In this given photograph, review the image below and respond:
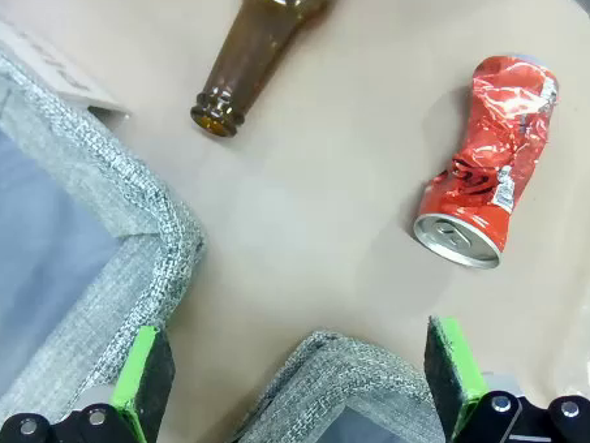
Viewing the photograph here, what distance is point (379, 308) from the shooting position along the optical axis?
10.24 inches

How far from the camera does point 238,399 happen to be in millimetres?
242

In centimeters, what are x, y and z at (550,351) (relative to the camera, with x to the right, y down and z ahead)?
(17.1, 8.7, 27.7)

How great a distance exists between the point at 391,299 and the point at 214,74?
0.155 m

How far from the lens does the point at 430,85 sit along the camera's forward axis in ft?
0.923

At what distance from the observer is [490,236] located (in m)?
0.226

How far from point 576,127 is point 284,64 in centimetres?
21.6

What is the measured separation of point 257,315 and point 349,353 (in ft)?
0.174

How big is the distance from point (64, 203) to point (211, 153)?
0.282 feet

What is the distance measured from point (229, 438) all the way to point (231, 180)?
14.2 centimetres

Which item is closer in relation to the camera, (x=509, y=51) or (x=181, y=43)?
(x=181, y=43)

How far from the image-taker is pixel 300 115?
26.5 cm

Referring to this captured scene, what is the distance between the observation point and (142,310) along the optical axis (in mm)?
150

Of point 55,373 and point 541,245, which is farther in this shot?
point 541,245

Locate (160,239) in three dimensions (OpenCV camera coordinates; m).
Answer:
(-0.046, 0.006, 0.158)

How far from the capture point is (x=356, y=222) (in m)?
0.263

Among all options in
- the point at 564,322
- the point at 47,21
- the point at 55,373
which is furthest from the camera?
the point at 564,322

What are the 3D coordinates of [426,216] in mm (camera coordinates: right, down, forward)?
(69, -2, 241)

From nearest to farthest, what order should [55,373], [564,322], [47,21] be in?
[55,373] < [47,21] < [564,322]

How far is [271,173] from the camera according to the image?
258mm

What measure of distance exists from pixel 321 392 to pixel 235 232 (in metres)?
0.096

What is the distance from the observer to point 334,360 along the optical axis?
9.14 inches
